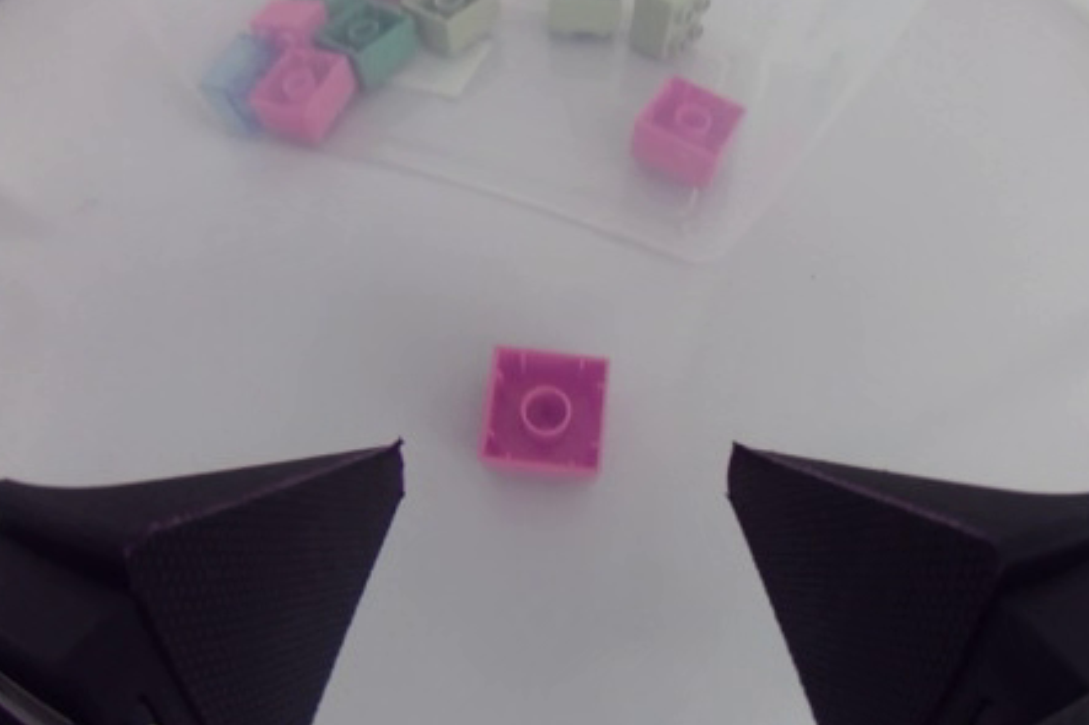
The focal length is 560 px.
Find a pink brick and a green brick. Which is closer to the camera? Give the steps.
Pink brick: pixel (549, 384), depth ≈ 15.0 cm
Green brick: pixel (389, 38), depth ≈ 20.2 cm
Comparison: 15.0 < 20.2
Answer: pink brick
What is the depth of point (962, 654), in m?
0.04
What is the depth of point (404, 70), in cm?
22.1
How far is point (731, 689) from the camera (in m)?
0.13
